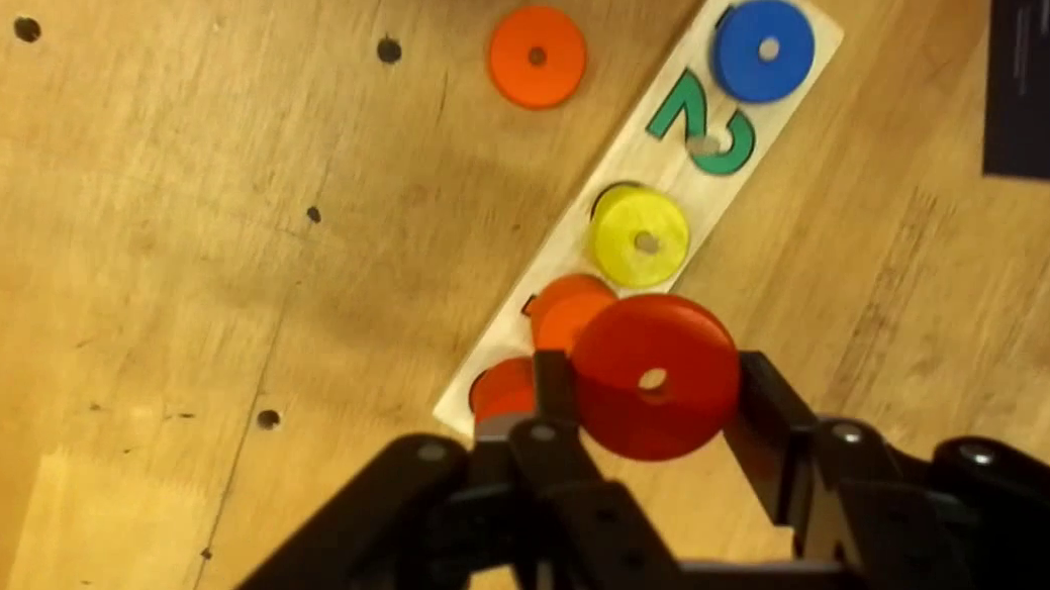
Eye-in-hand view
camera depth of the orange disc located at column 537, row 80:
0.282 metres.
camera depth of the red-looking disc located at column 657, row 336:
0.156 metres.
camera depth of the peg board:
0.291 metres.
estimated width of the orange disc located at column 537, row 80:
0.037 metres.
